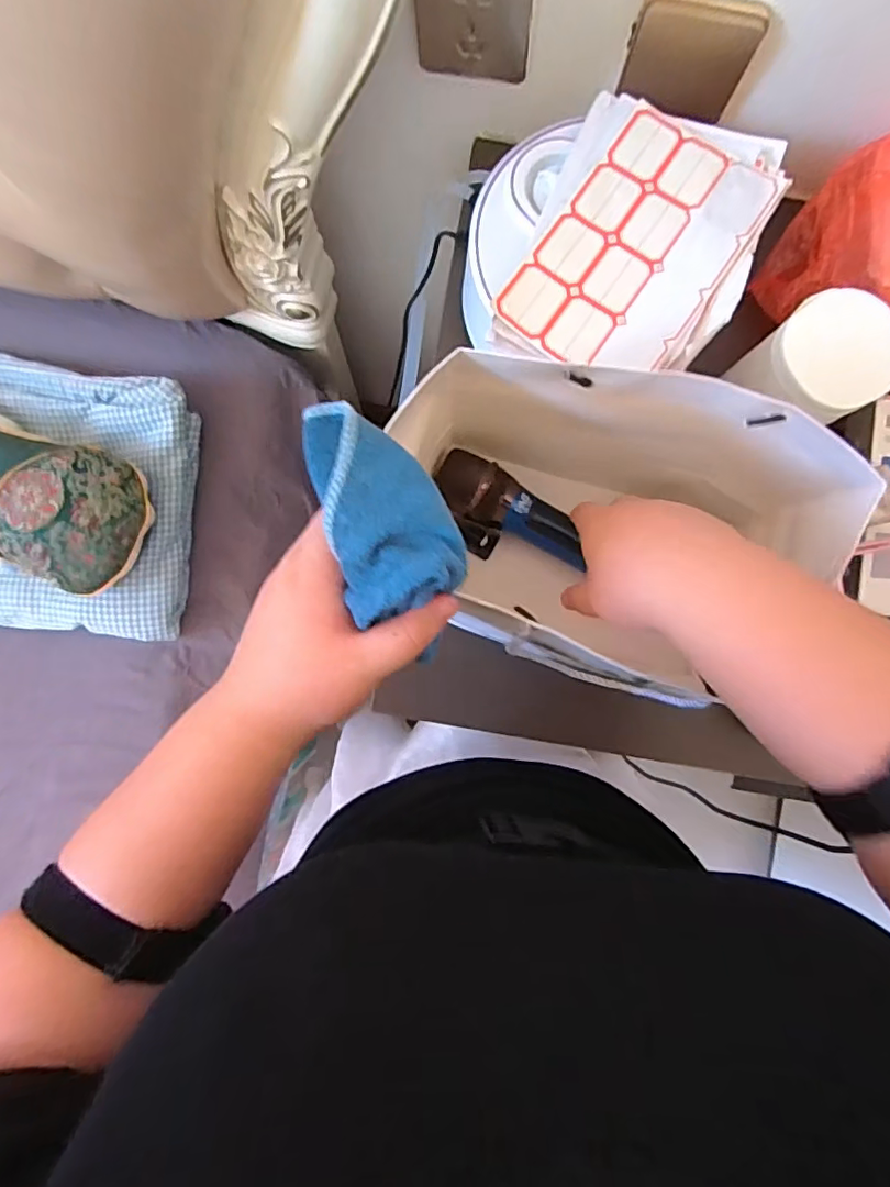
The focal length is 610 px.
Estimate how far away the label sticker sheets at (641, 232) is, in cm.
42.7
